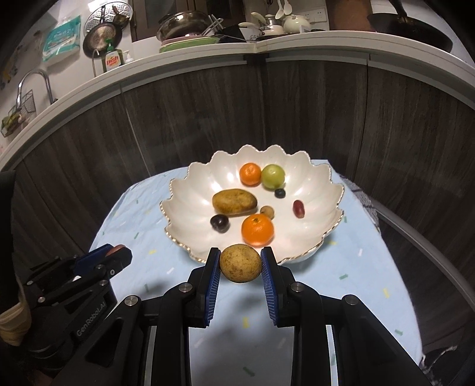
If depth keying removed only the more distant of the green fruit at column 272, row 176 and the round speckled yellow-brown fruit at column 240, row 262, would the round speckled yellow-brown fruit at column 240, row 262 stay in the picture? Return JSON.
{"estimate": "yes"}
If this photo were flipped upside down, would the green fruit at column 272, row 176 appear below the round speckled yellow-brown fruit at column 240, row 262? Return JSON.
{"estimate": "yes"}
